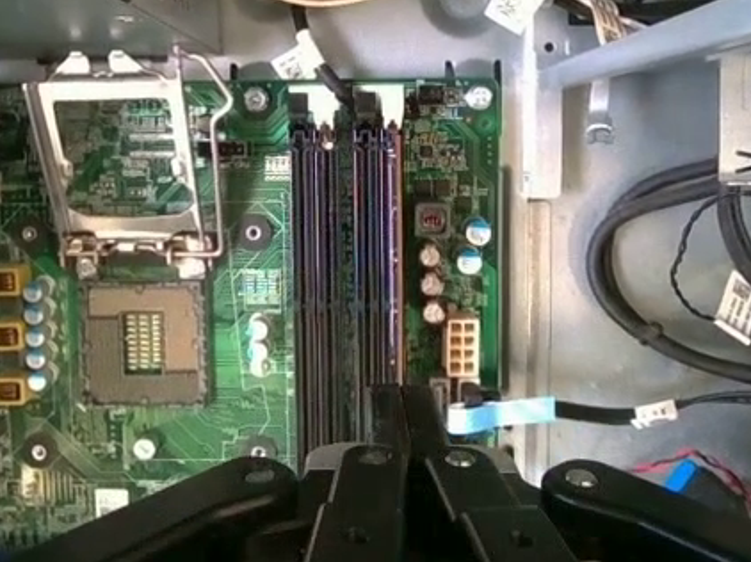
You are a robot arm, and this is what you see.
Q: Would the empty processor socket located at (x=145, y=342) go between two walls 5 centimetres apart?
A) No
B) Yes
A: B) Yes
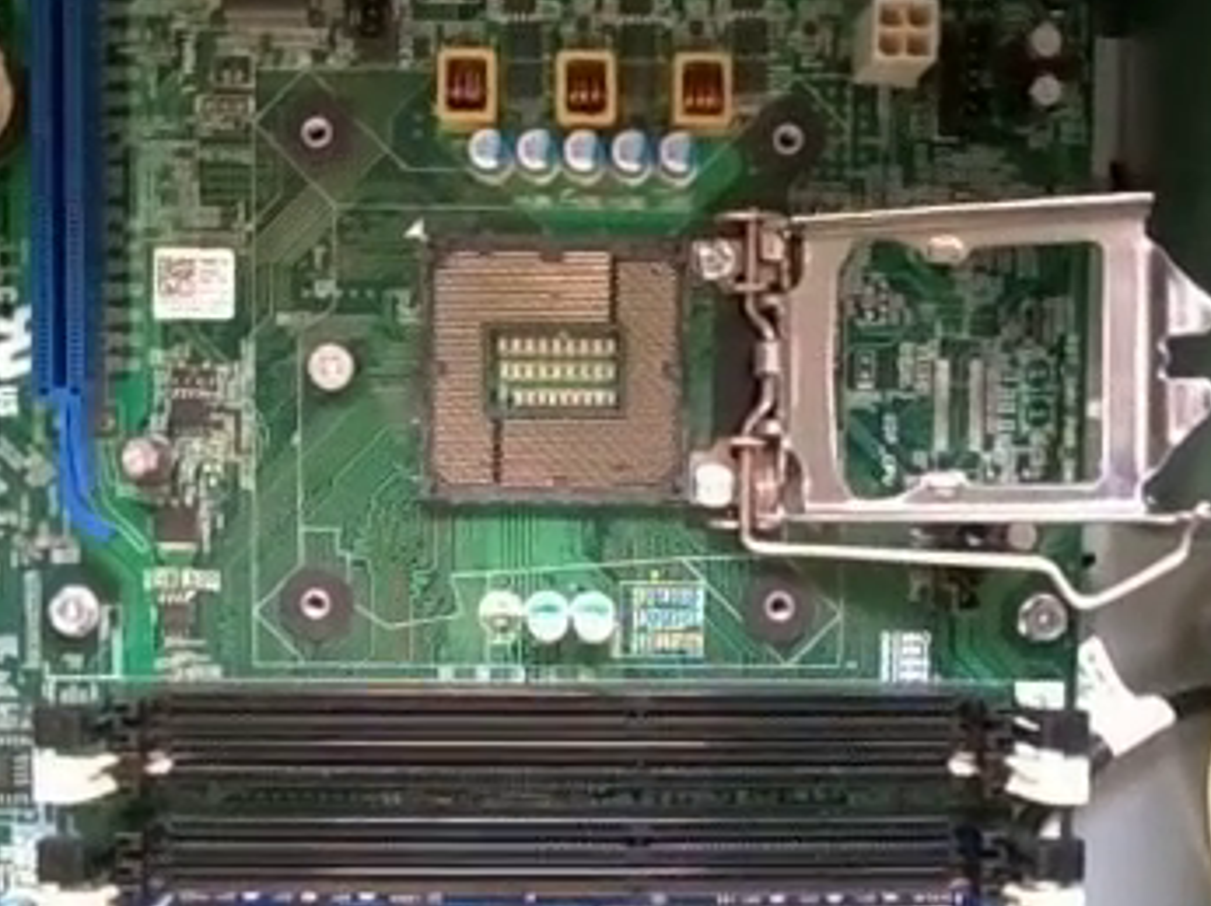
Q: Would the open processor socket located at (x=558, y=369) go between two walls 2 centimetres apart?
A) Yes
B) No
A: B) No
